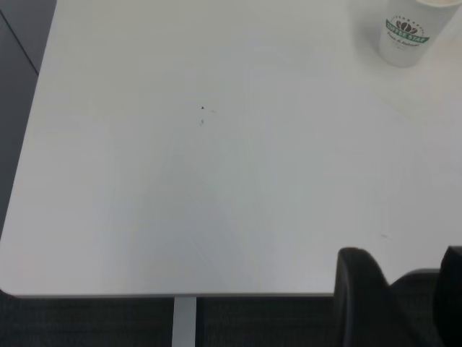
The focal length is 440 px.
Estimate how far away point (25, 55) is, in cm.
108.3
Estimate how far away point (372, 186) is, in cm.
52.4
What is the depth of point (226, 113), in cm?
56.9
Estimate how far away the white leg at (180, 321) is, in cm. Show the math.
Actual size: about 6.0 cm
Opposite edges: (173, 321), (194, 322)
Size in pixels = sqrt((194 - 173)^2 + (322 - 321)^2) = 21 px
Distance = focal length * actual size / size in pixels = 440 * 6.0 / 21 = 125.7 cm
